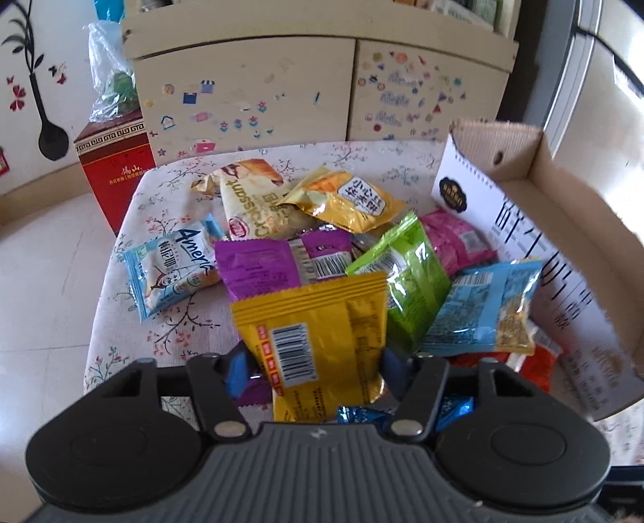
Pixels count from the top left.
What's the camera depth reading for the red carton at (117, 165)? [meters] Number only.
0.479
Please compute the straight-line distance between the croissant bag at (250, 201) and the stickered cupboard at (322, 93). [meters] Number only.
0.212
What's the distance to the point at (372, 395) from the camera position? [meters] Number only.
0.134
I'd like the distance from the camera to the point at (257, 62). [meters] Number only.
0.280
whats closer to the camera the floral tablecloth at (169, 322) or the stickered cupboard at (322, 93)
floral tablecloth
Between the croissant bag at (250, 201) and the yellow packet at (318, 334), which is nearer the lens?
yellow packet
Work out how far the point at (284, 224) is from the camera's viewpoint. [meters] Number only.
0.214
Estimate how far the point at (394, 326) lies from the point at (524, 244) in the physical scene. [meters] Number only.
0.131
